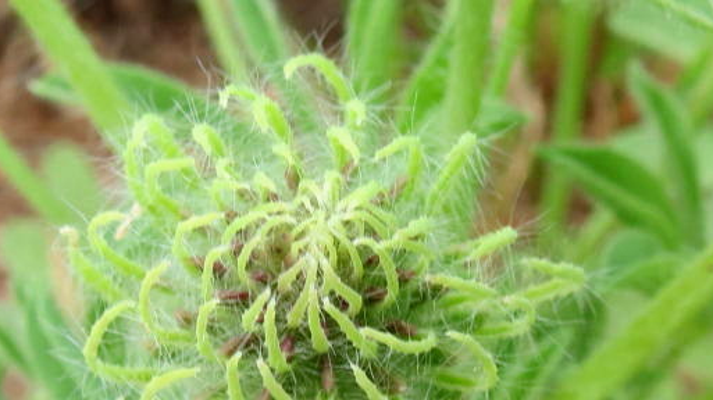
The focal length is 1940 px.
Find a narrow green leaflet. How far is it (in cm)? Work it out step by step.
Pixel: (674, 147)
Edge pixels: (638, 64), (702, 242)
Apparent size = √((702 - 638)² + (242 - 64)²) = 189 px
Physical size ≈ 2.0 cm
Distance from the camera = focal length × physical size / apparent size = 1940 × 2.0 / 189 = 20.5 cm
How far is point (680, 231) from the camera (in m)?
0.21
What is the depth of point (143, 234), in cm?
16.9
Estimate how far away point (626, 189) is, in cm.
20.2
